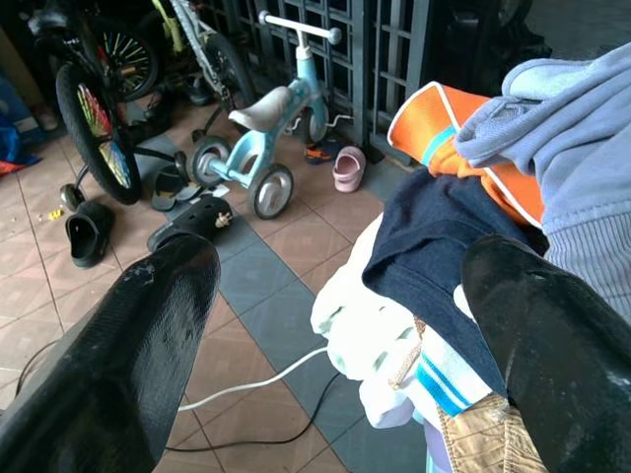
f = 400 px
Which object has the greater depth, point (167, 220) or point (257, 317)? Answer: point (167, 220)
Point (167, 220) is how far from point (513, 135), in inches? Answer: about 48.6 in
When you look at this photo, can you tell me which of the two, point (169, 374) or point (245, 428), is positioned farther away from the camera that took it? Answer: point (245, 428)
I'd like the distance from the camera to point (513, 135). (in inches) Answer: about 9.2 in
